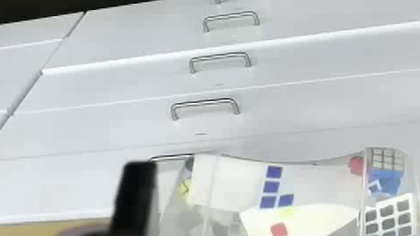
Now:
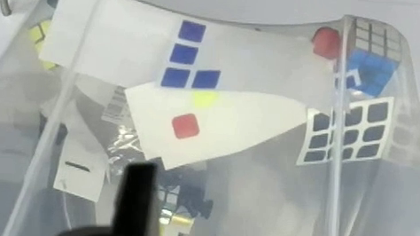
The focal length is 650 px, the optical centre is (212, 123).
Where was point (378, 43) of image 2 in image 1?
[388, 161]
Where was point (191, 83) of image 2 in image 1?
[278, 204]
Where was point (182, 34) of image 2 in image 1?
[269, 174]
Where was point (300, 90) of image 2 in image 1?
[346, 198]
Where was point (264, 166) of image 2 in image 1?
out of view
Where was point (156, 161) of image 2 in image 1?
out of view
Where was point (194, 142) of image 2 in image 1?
out of view
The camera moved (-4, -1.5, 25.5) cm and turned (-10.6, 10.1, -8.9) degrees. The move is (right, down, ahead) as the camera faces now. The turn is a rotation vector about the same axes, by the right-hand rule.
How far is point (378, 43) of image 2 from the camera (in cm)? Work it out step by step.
Same point in image 1: (388, 161)
Lens distortion: small
Corrected for the turn = (388, 161) rotated by (10.6, -10.1, 8.9) degrees = (271, 59)
Disparity in x = 271 - 378 = -107 px
Pixels from centre = 271 - 212 = 59 px
Depth = (focal length * move right - pixels from centre * move ahead) / disparity = (650 * (-4) - 59 * 25.5) / (-107) = (-2600 - 1504.5) / (-107) = -4104.5 / (-107) = 38.4 cm
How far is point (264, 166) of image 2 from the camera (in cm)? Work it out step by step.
Same point in image 1: out of view, so can't triangulate
Depth ~ 40.7 cm
